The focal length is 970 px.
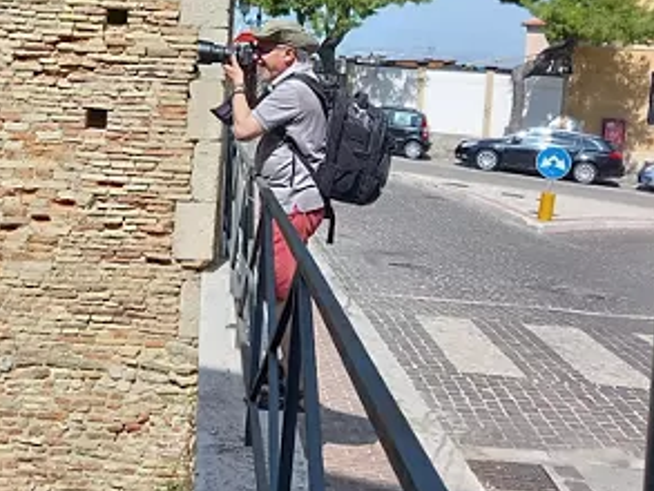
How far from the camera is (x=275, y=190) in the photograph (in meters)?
4.72

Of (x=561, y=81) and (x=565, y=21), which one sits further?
(x=561, y=81)

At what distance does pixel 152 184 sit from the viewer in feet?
20.1

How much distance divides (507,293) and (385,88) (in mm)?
18383

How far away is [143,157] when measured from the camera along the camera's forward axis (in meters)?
6.09

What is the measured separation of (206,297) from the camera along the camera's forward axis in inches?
240

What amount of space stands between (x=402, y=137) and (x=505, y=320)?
53.5 feet

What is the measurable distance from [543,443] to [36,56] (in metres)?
3.63

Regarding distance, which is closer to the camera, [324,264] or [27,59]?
[27,59]

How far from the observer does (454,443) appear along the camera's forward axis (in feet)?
15.4

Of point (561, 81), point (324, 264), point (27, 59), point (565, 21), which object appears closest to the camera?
point (27, 59)

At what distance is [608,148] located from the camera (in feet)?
57.0

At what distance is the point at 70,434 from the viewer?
6.35 m

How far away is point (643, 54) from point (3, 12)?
273 inches

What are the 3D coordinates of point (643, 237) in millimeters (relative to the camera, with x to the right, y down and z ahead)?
(3982, -154, 13380)

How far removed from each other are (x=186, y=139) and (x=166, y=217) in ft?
1.71

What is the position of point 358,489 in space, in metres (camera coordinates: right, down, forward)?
(0.11, 0.97, 4.11)

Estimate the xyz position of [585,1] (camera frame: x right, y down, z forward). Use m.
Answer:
(3.31, -3.19, 13.05)

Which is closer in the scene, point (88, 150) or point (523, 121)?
point (88, 150)

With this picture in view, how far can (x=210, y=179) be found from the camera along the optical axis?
242 inches

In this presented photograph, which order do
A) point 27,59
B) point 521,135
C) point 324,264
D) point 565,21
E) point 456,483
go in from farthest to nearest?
1. point 521,135
2. point 565,21
3. point 324,264
4. point 27,59
5. point 456,483

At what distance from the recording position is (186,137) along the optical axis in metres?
6.10

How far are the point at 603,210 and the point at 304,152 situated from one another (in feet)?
37.0
